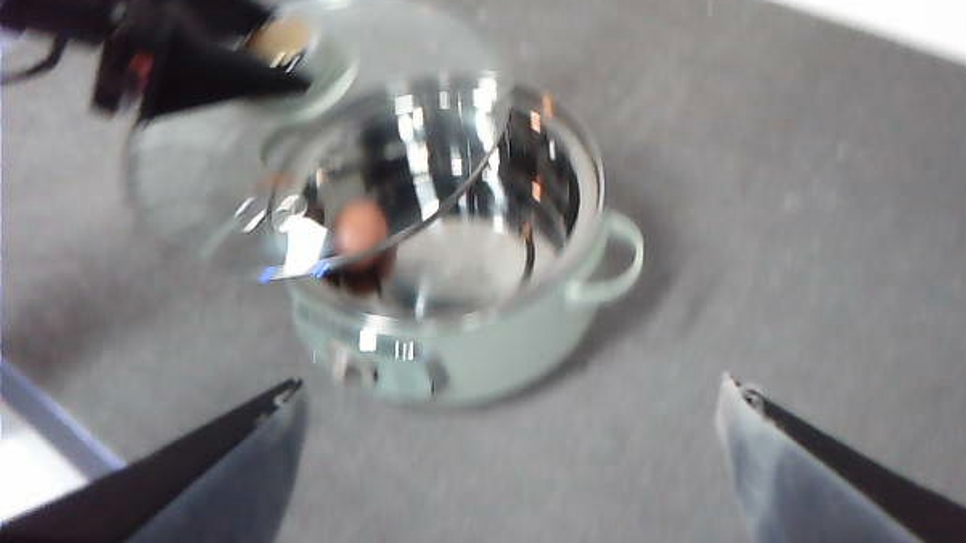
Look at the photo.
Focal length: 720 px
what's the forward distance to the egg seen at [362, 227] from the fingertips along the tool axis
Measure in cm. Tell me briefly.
Approximately 40.6 cm.
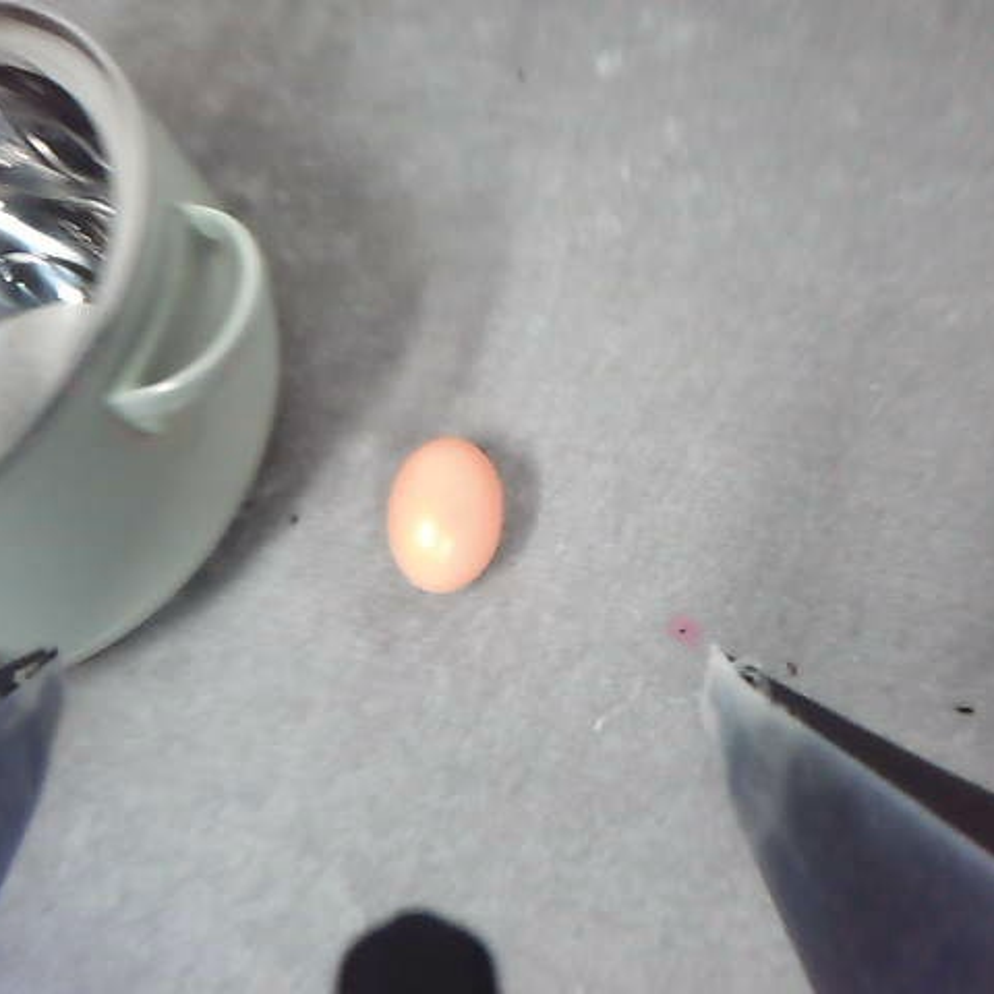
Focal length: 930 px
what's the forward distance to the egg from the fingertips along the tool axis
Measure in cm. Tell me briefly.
Approximately 19.9 cm.
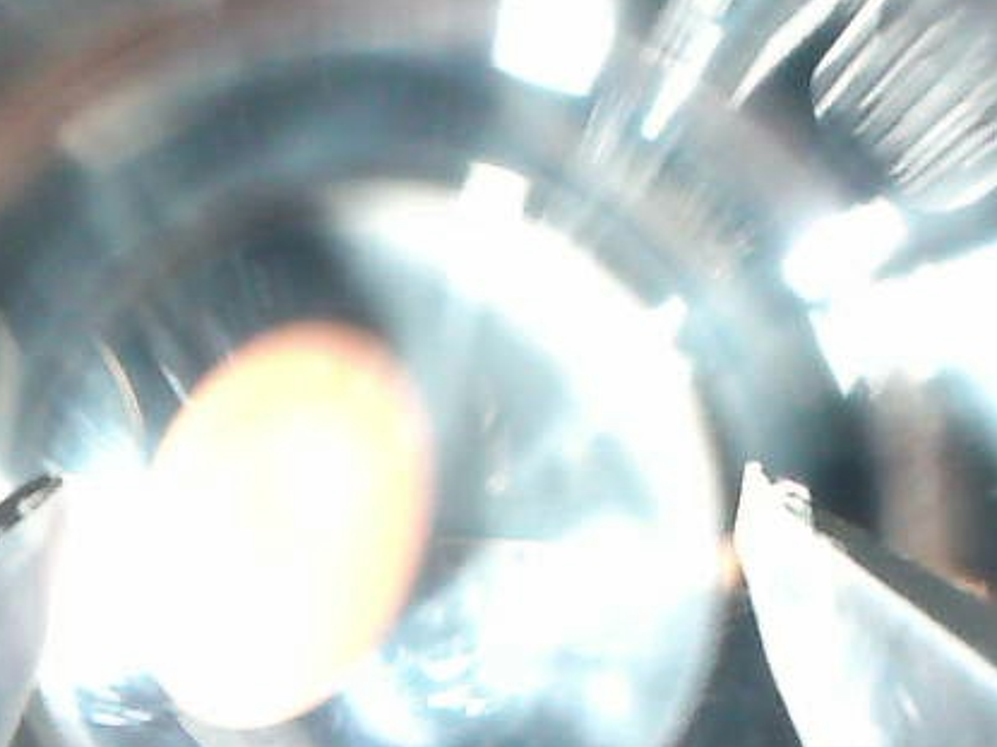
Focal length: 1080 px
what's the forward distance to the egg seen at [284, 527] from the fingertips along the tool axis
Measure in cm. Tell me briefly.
Approximately 8.0 cm.
